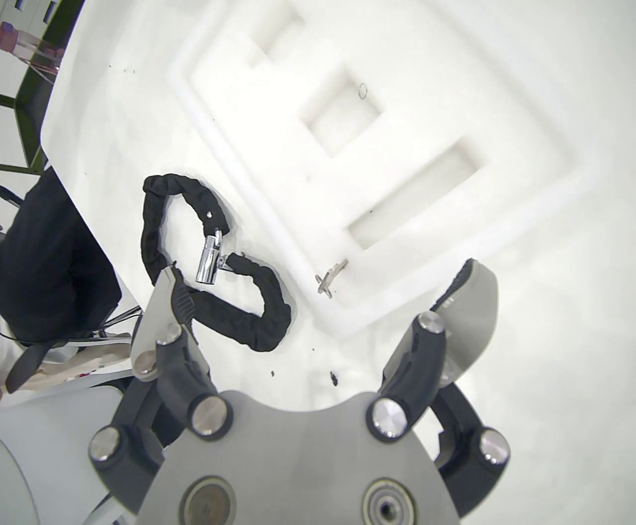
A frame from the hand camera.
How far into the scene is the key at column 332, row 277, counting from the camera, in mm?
Roughly 185 mm.
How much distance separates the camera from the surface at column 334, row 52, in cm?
I'd estimate 17 cm.
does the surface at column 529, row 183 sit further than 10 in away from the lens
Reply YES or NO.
NO.
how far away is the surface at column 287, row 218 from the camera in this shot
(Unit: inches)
I'd say 8 in.
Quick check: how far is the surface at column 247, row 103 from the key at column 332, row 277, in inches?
Roughly 7 in in a straight line.
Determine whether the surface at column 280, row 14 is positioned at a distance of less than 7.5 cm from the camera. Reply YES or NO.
NO.
